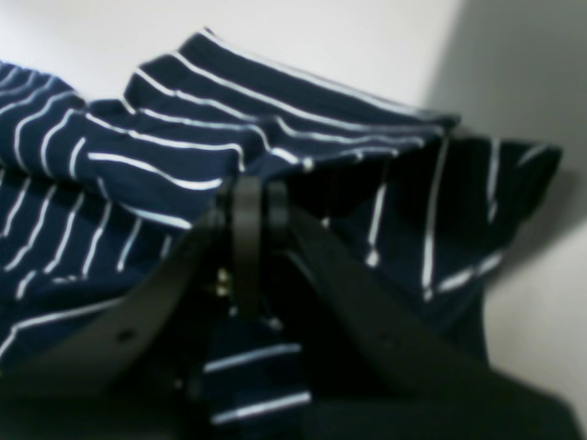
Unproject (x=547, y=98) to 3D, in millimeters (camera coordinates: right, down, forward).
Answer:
(148, -72, 213)

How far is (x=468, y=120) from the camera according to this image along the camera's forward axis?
0.713 feet

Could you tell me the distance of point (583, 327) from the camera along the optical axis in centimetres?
19.0

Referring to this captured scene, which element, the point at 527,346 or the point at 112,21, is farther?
the point at 112,21

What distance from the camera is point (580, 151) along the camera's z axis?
20.6 centimetres

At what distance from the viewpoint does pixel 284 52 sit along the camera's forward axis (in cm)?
24.2

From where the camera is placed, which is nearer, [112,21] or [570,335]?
[570,335]

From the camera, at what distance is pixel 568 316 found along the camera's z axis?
19.2cm

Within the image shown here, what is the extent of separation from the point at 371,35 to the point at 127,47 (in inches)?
7.54

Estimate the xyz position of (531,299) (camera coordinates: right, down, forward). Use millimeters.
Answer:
(127, 43, 195)

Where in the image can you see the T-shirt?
[48,172]

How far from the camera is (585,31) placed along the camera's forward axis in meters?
0.217

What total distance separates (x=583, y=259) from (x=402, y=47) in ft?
0.537

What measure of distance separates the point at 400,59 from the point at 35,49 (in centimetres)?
30.7

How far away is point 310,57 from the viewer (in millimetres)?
240

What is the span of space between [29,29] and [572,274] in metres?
0.449

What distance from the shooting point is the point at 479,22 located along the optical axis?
0.748ft
